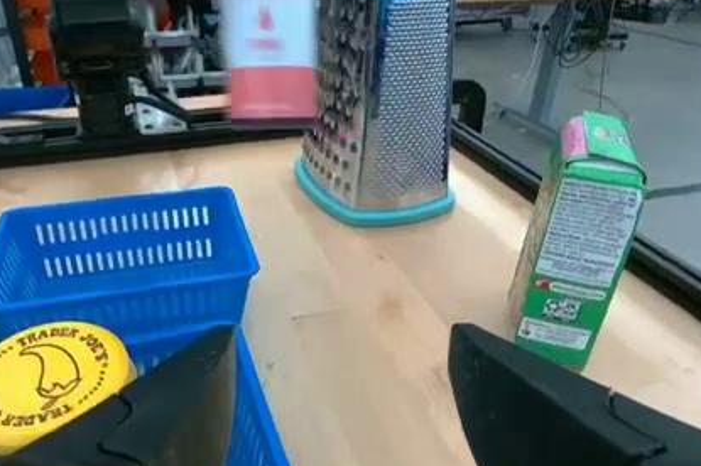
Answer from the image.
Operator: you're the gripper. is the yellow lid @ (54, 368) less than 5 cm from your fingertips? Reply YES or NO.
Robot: NO
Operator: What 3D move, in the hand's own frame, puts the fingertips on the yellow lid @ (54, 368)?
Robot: left by 8.1 cm, down by 3.3 cm, forward by 4.6 cm
